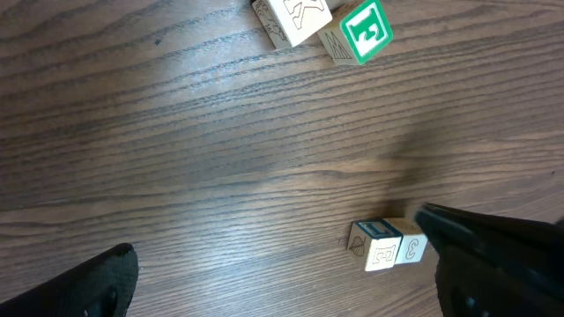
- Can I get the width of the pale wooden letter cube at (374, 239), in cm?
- ~4.5 cm.
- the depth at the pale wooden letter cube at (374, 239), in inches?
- ~9.0 in.
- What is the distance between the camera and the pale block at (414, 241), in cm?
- ~24.4 cm.
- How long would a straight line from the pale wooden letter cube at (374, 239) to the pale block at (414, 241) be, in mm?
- ~43 mm.
